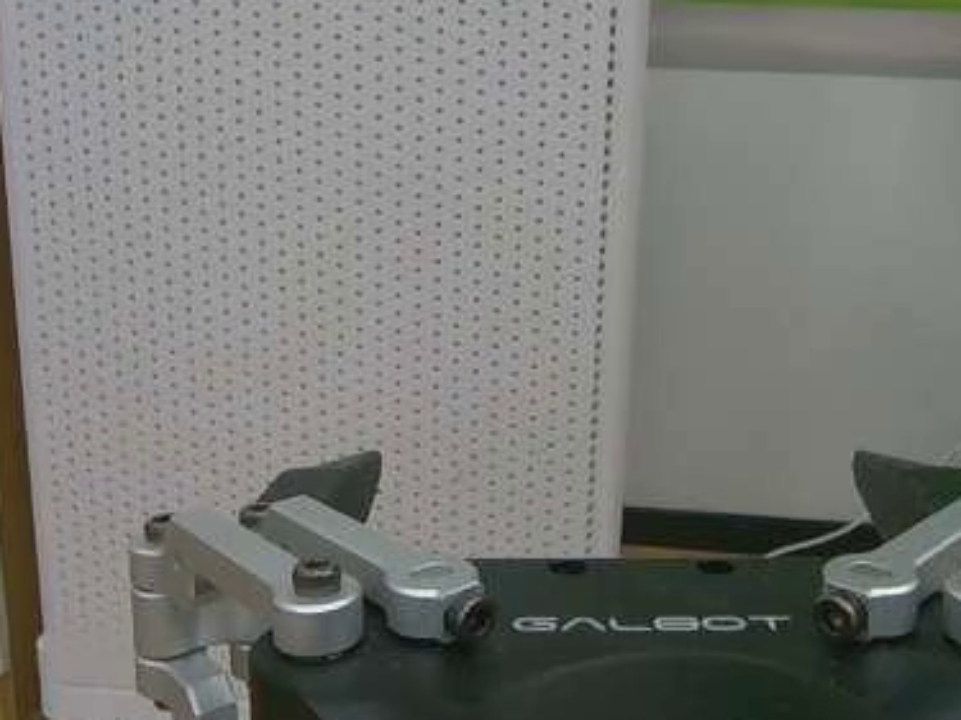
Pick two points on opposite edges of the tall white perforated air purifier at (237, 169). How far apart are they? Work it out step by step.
Real span ≈ 53.9 cm
Edges: (8, 169), (634, 169)
Span in the image = 634 - 8 = 626 px
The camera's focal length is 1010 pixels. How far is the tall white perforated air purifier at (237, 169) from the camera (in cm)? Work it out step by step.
Distance = focal length * real span / span in the image = 1010 * 53.9 / 626 = 87.0 cm
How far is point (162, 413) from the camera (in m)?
0.908
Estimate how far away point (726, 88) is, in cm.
132.3
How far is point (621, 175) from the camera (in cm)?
83.7
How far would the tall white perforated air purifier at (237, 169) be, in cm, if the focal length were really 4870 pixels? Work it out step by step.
Distance = focal length * real span / span in the image = 4870 * 53.9 / 626 = 419.3 cm
